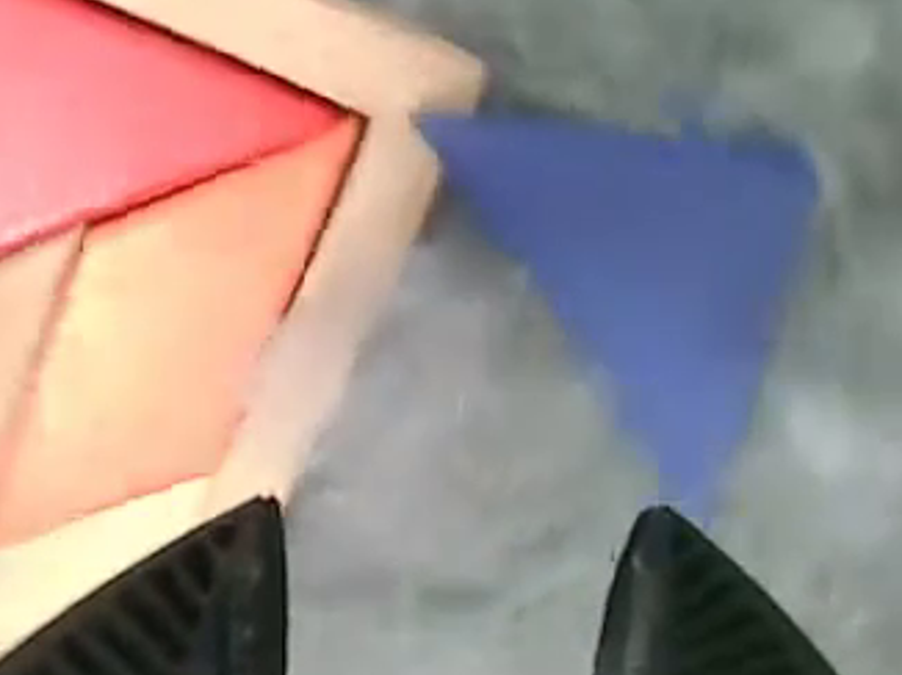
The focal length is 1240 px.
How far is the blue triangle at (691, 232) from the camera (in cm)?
14.8
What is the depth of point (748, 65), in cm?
14.5
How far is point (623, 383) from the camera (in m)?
0.158
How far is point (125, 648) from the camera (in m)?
0.104
